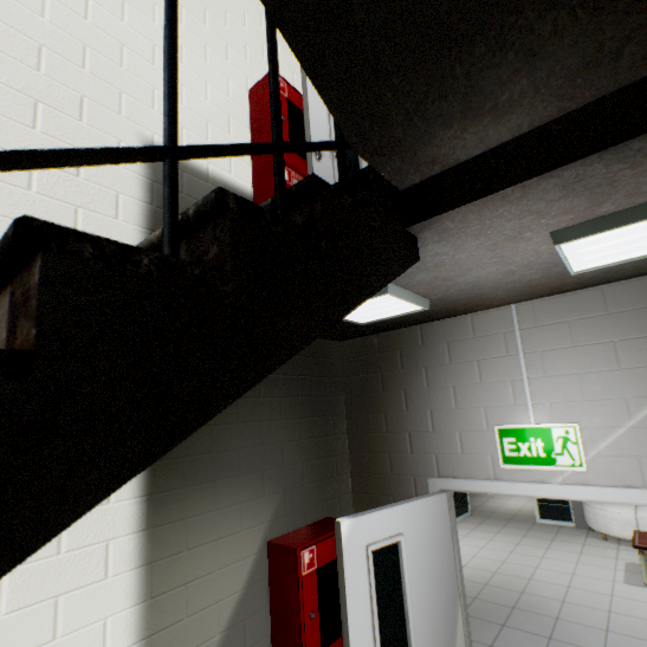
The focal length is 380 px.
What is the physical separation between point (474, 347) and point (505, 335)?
22cm

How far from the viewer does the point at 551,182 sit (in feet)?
3.95

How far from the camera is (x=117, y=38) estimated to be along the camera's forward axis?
239cm

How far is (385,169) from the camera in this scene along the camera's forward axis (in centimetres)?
133

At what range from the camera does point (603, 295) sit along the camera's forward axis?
7.66 ft

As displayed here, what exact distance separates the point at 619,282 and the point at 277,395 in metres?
2.30

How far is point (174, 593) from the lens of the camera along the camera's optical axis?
192 cm

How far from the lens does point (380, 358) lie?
3.25 m

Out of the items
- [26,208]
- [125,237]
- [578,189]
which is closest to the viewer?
[578,189]

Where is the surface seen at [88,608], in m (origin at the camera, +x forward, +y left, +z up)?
(1.62, 1.06, -1.29)

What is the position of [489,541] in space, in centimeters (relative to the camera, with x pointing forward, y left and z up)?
(730, -327, -432)

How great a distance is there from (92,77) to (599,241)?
2718 mm

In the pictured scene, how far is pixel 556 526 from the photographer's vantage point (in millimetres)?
7869

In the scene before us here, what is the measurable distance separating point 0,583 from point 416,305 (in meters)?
2.32

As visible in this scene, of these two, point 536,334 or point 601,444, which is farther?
point 536,334

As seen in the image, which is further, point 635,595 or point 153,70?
point 635,595

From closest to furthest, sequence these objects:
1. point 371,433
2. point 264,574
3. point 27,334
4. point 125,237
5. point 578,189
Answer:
point 27,334 → point 578,189 → point 125,237 → point 264,574 → point 371,433

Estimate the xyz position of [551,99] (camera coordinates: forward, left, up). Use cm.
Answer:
(109, -63, 61)

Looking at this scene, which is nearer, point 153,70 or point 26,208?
point 26,208

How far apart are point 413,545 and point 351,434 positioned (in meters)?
1.08

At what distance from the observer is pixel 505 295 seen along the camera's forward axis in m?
2.41

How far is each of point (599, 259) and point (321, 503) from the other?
2.42 metres

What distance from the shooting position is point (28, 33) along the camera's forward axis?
1.99m
